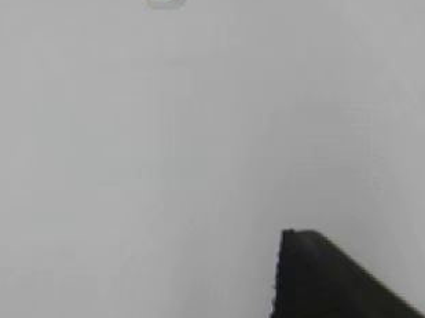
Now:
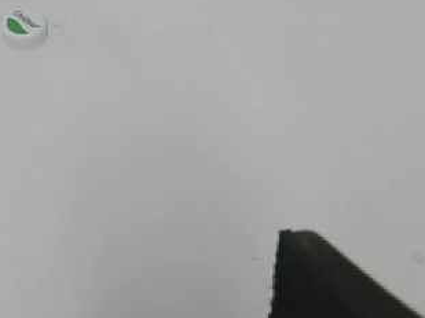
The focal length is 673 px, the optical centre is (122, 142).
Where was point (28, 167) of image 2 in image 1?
[174, 126]
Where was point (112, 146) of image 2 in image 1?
[253, 105]
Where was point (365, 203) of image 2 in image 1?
out of view
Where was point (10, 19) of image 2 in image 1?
out of view
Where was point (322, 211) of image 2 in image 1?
out of view
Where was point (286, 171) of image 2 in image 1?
out of view
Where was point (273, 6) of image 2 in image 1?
out of view
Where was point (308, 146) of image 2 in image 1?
out of view
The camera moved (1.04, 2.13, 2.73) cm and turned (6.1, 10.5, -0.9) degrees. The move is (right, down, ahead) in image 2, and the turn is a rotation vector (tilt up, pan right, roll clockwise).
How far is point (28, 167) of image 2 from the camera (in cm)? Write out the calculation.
Same point in image 1: (174, 126)
Lens distortion: small
Corrected for the turn = (174, 126) rotated by (-6.1, -10.5, 0.9) degrees = (50, 198)
Parallax in y = 198 - 167 = 31 px
Pixels from centre = 198 - 142 = 56 px
Depth = (focal length * move down - pixels from centre * move ahead) / parallax = (673 * 2.13 - 56 * 2.73) / 31 = (1433.49 - 152.88) / 31 = 1280.61 / 31 = 41.3 cm
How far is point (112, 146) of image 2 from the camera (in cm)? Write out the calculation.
Same point in image 1: (253, 105)
Lens distortion: small
Corrected for the turn = (253, 105) rotated by (-6.1, -10.5, 0.9) degrees = (128, 178)
Parallax in y = 178 - 146 = 32 px
Pixels from centre = 178 - 142 = 36 px
Depth = (focal length * move down - pixels from centre * move ahead) / parallax = (673 * 2.13 - 36 * 2.73) / 32 = (1433.49 - 98.28) / 32 = 1335.21 / 32 = 41.7 cm
